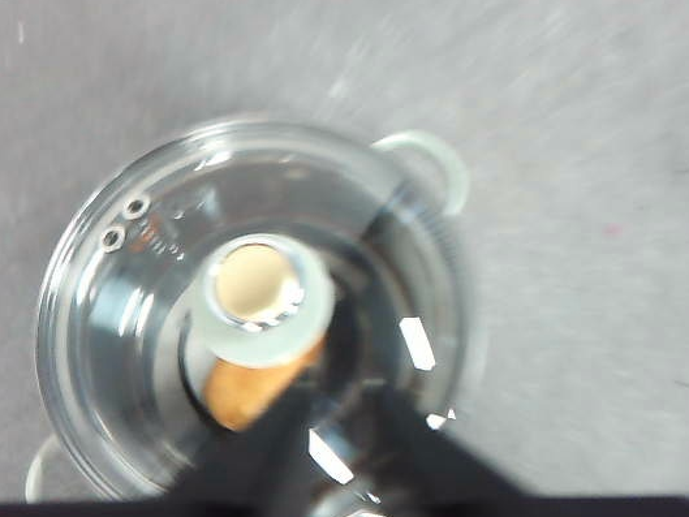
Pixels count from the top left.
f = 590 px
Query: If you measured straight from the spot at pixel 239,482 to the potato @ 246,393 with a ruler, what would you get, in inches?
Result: About 10.8 in.
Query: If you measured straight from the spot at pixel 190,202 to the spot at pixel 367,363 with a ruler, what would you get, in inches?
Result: About 6.2 in.
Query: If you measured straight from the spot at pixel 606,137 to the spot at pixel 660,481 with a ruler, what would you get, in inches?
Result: About 11.4 in.
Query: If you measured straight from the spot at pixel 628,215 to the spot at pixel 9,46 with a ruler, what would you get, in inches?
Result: About 22.6 in.
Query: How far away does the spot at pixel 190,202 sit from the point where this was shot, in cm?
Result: About 36.4 cm.
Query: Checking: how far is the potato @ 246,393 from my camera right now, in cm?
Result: About 34.8 cm.
